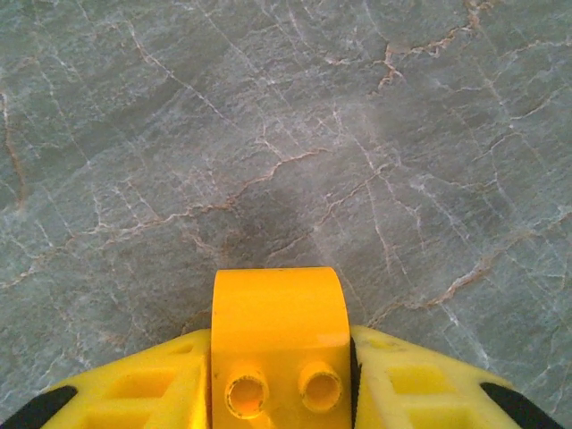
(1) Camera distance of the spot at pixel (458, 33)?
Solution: 10.6 cm
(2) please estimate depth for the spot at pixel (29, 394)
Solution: 9.0 cm
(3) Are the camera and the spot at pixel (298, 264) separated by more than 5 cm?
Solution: yes
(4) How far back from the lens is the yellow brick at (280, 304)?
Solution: 8.2 cm
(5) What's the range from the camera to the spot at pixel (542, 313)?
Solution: 10.6 cm
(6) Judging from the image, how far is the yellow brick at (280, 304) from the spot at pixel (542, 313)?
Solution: 8.3 cm
